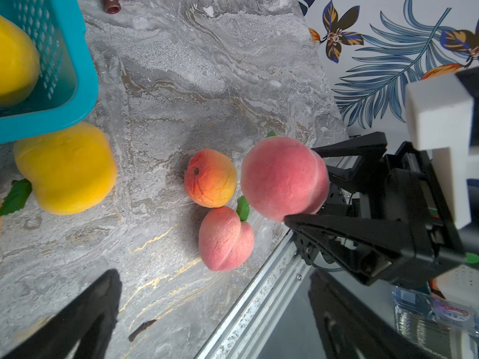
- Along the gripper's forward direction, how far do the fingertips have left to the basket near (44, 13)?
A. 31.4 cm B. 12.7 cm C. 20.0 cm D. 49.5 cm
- B
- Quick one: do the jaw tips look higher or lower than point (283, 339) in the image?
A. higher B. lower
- A
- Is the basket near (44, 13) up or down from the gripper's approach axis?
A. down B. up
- B
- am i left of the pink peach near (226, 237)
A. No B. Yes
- B
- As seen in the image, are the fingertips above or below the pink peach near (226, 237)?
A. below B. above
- A
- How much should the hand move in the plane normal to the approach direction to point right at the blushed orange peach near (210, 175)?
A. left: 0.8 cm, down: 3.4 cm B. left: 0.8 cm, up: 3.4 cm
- A
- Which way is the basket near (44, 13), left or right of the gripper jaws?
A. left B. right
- A
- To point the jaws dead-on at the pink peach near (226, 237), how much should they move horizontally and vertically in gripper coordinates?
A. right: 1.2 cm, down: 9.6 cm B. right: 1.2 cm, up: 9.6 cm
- A
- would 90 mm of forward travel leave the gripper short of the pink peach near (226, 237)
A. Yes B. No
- A
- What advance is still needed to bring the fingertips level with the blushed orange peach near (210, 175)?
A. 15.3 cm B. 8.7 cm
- A
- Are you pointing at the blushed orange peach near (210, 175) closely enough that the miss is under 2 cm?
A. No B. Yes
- A
